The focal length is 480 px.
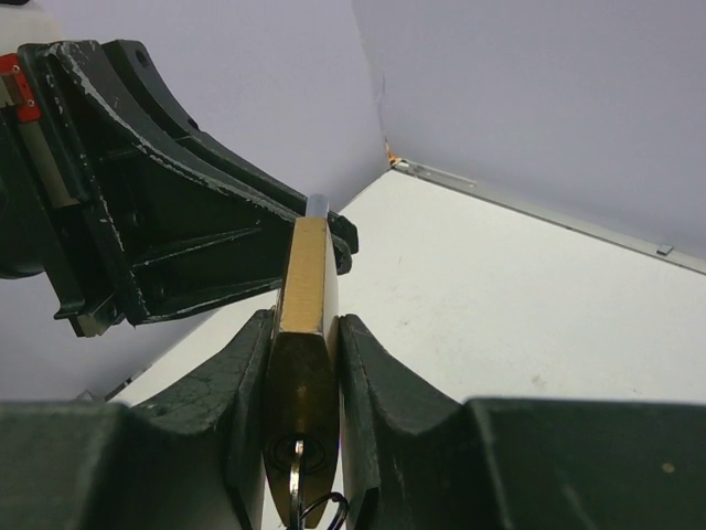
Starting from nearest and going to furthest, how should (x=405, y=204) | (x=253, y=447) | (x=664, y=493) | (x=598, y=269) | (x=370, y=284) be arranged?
(x=664, y=493)
(x=253, y=447)
(x=598, y=269)
(x=370, y=284)
(x=405, y=204)

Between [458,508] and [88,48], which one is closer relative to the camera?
[458,508]

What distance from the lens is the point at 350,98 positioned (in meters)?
0.92

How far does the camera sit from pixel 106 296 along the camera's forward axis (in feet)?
0.54

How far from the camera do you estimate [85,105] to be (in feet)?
0.48

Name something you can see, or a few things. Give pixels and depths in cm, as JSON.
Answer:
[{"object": "key", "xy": [295, 477], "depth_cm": 10.5}, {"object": "brass padlock", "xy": [305, 320], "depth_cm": 10.2}]

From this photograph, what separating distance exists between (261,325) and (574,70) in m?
0.66

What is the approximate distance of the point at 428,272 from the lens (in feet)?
2.55

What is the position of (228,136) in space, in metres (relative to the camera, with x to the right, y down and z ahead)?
(-0.202, -0.209, 0.764)

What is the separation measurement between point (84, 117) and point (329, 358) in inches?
4.47

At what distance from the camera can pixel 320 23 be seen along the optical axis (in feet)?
2.63

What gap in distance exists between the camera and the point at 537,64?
671 mm

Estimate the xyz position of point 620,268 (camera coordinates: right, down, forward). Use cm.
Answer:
(37.1, 0.5, 69.5)

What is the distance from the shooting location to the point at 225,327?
79.6cm

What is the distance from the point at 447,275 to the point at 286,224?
2.020 ft

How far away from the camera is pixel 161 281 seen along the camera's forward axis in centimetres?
17.2

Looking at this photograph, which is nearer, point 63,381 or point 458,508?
point 458,508

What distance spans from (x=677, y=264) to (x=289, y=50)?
657 millimetres
